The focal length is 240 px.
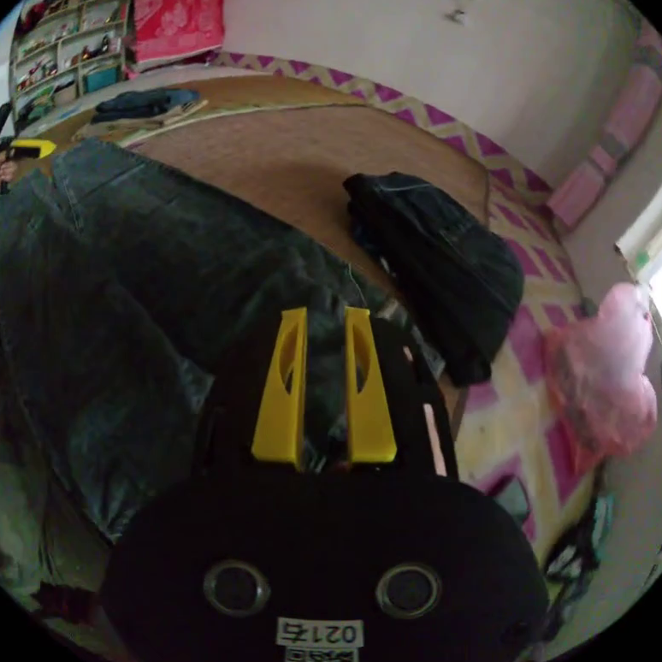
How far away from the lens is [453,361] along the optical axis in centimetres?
34.4

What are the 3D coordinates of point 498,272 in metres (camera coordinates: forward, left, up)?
(0.386, -0.320, 0.106)

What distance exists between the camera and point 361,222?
1.405 ft

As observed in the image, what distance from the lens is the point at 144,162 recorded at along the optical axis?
0.377 m

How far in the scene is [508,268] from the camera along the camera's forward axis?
0.399 meters

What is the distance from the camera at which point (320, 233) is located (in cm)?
41.1

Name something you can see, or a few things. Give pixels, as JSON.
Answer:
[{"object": "jeans", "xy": [131, 253]}, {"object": "folded black garment", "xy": [439, 262]}, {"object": "pink bag", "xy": [602, 374]}]

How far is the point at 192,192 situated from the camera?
36.5 cm

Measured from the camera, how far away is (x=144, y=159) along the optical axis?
381mm

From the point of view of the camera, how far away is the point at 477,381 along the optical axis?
0.346m
